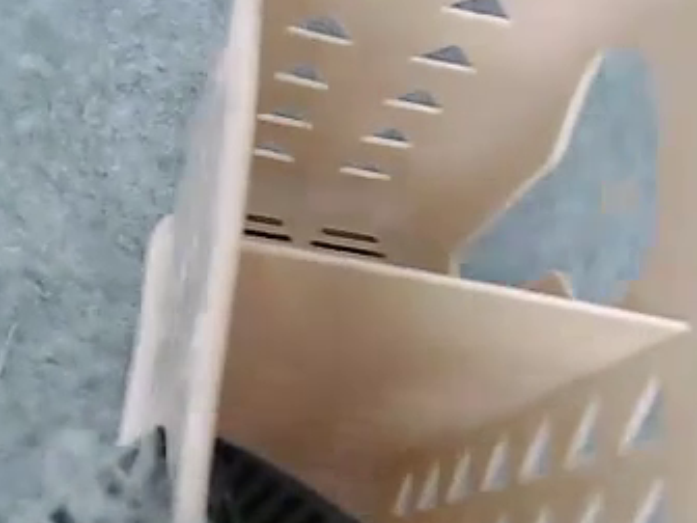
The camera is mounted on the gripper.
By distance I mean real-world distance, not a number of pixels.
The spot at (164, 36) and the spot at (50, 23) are 0.031 m apart.
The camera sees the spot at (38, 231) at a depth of 0.240 m.
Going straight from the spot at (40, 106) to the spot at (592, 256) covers 0.171 m.
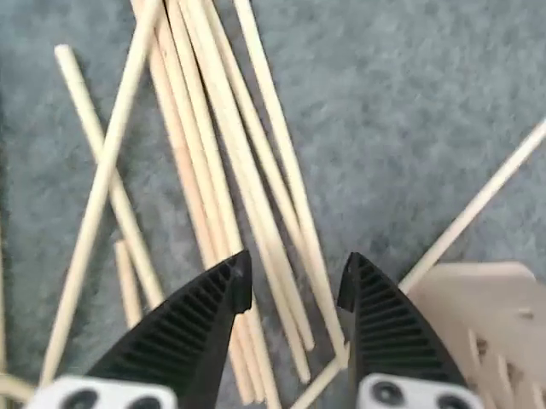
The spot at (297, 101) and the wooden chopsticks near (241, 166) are 0.041 m apart.
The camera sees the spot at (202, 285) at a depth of 0.113 m.
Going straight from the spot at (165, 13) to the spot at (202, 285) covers 0.117 m.
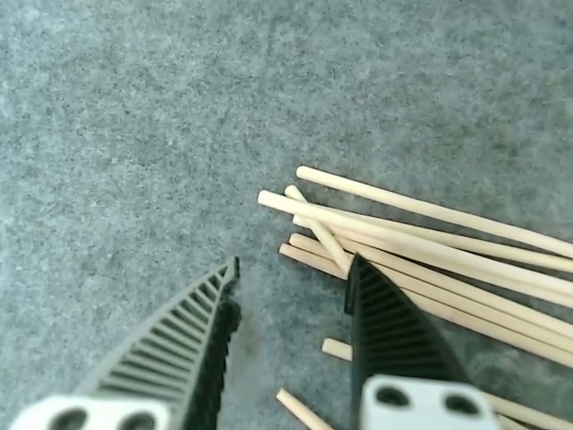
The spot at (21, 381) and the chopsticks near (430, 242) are 0.161 m apart.
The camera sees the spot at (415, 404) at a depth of 0.071 m.
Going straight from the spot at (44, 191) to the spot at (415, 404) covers 0.152 m.
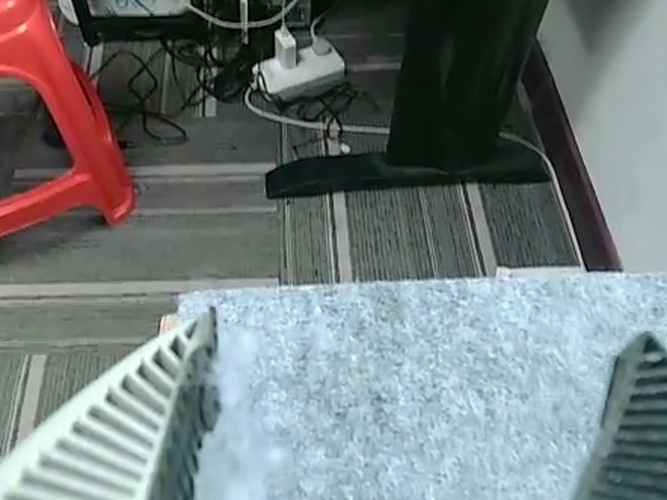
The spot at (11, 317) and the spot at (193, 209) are 0.316 m apart.
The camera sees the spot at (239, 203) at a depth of 1.096 m.
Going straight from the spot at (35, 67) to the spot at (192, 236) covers 0.360 m.
